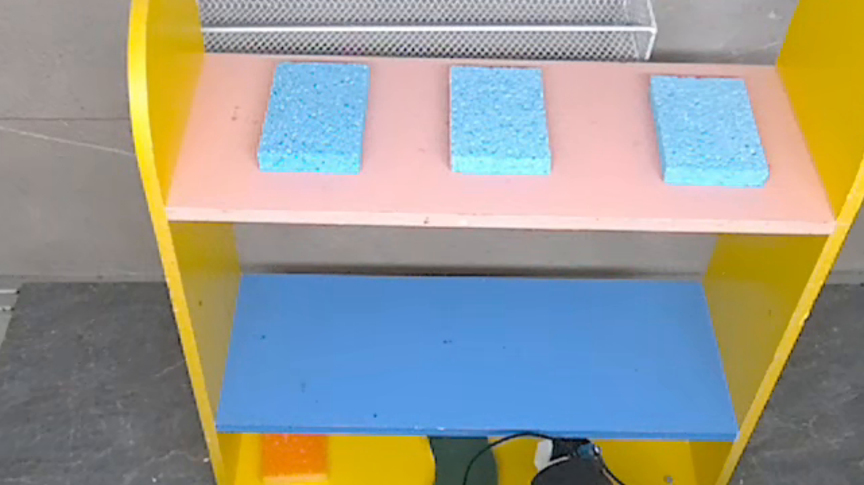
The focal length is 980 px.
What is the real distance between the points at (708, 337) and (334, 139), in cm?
46.2
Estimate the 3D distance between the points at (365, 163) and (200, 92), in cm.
16.8
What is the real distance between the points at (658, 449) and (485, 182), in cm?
44.8
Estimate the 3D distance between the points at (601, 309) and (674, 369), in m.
0.10
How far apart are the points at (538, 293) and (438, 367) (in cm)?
14.7
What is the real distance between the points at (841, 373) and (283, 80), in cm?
74.7
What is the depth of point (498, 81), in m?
0.79
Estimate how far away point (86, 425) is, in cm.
109.3
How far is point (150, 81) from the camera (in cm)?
65.3
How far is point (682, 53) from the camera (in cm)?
102.1
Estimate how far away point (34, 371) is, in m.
1.15
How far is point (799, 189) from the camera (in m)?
0.74
